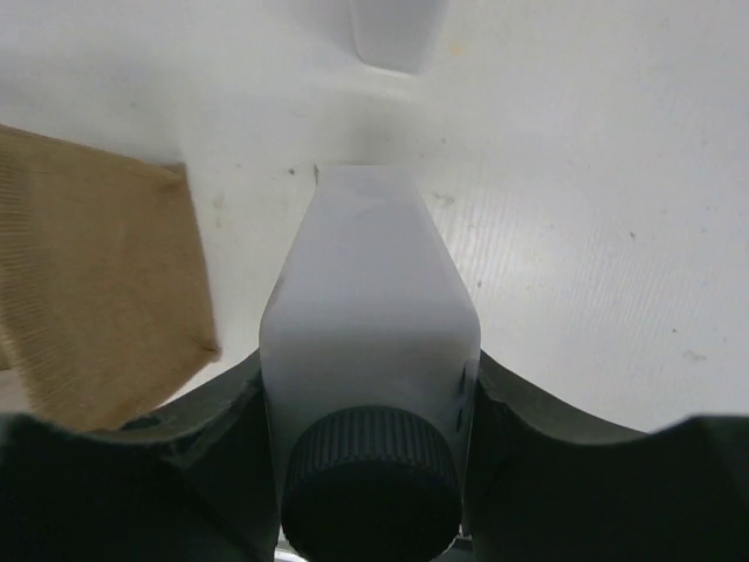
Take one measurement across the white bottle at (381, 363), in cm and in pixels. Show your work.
Real size ≈ 4.7 cm
Endpoints: (261, 363), (478, 363)
Apparent size = 478 − 261 = 217 px
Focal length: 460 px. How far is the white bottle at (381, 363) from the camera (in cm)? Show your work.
Distance from the camera = focal length × real size ÷ apparent size = 460 × 4.7 ÷ 217 = 10.0 cm
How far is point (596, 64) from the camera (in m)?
0.285
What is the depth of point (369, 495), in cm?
8.4
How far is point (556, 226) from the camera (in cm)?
30.1
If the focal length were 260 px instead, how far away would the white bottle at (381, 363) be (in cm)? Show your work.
Distance from the camera = focal length × real size ÷ apparent size = 260 × 4.7 ÷ 217 = 5.6 cm
